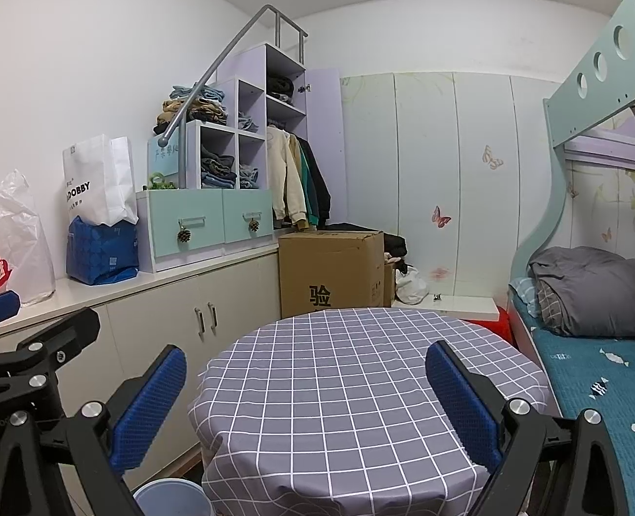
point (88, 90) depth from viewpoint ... 34.1 inches.
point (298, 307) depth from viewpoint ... 57.5 inches.
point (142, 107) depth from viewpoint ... 45.1 inches.
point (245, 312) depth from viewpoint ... 50.2 inches.
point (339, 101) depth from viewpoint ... 71.8 inches.
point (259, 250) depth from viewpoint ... 54.4 inches.
